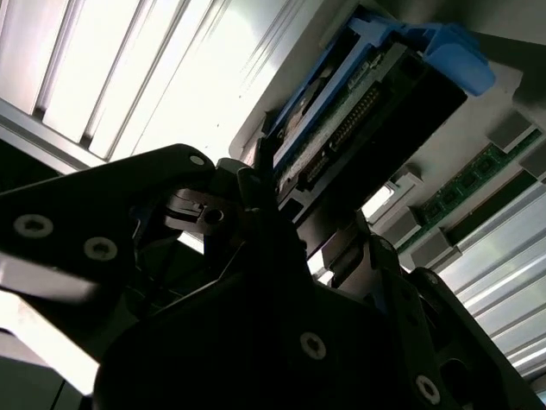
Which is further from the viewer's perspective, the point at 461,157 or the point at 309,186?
the point at 461,157

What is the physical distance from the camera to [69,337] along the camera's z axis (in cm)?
6.0

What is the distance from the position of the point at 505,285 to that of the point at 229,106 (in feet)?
1.008

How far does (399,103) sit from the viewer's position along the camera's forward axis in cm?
9.4

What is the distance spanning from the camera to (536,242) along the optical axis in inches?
11.79

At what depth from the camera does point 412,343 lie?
7.7 cm

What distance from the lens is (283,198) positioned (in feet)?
0.374

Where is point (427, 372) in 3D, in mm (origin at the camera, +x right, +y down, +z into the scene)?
(33, 35, 71)

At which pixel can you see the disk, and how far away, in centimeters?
(377,101), 9.5 centimeters

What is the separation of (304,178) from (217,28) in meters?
0.169

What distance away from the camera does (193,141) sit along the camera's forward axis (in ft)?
0.899

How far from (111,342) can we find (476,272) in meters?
0.345

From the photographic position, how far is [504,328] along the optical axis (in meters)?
0.358

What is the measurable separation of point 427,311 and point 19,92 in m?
0.314

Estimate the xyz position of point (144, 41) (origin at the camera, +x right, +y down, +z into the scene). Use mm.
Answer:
(-90, -115, 236)

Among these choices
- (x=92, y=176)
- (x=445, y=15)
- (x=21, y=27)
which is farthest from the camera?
(x=21, y=27)

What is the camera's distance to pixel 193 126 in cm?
26.7

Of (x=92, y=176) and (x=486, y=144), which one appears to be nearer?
(x=92, y=176)
